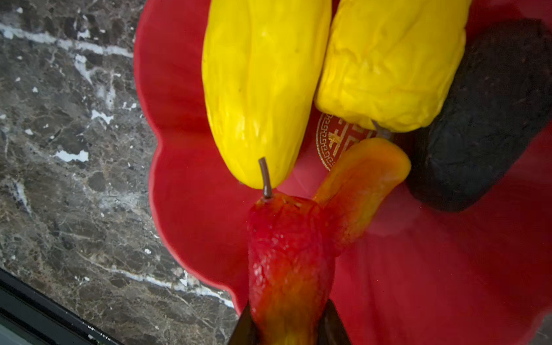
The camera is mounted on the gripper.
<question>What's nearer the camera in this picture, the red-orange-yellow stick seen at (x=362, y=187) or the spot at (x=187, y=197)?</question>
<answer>The red-orange-yellow stick seen at (x=362, y=187) is closer.</answer>
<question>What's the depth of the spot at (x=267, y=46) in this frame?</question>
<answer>Looks like 9.5 centimeters.</answer>
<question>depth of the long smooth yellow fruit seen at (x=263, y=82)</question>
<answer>About 9.9 centimeters.</answer>
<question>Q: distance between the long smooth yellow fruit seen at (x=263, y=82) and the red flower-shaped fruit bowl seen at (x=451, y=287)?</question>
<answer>Somewhere around 14.7 centimeters.</answer>
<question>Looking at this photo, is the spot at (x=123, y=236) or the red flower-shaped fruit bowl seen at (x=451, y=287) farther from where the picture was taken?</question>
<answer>The spot at (x=123, y=236) is more distant.</answer>
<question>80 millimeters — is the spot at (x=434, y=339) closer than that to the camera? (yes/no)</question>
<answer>no</answer>
